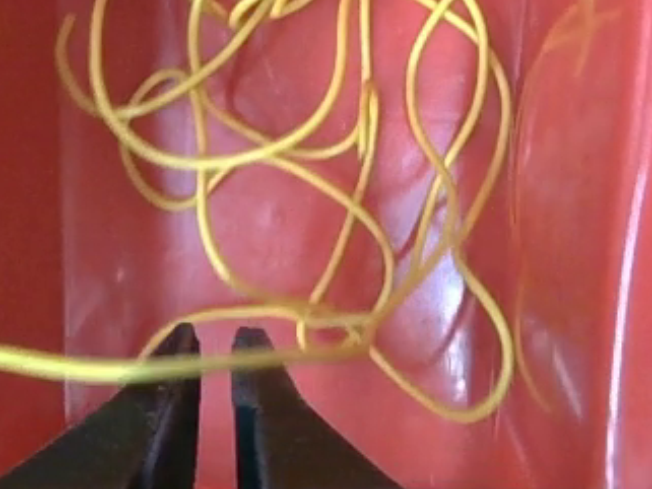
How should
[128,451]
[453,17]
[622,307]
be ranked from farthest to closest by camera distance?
[453,17], [622,307], [128,451]

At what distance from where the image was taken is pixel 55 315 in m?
0.191

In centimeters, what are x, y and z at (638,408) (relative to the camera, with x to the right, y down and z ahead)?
(4.1, 2.2, 11.9)

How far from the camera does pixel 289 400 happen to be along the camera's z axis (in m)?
0.107

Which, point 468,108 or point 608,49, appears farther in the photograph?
point 468,108

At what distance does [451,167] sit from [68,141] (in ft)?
0.272

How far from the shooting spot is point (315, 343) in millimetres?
194

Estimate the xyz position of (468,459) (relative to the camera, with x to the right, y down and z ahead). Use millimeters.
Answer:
(32, 48, 200)

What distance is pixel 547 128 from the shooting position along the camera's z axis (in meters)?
0.152

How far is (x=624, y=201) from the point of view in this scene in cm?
11.4

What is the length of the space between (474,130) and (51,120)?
8.8cm

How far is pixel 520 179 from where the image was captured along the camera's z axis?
17.5 cm

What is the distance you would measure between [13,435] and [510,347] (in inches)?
3.76

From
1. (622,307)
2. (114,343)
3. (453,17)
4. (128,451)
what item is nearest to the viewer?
(128,451)

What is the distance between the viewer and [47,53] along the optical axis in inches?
6.90

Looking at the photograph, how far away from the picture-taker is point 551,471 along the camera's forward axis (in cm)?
14.4

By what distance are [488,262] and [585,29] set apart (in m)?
0.067

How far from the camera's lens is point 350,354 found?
0.193 meters

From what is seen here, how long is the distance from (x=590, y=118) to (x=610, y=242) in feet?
0.064

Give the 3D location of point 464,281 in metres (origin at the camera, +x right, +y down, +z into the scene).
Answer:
(0.029, 0.008, 0.191)

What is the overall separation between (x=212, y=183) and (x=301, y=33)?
0.037m

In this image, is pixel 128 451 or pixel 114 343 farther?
pixel 114 343

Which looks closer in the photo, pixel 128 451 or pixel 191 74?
pixel 128 451
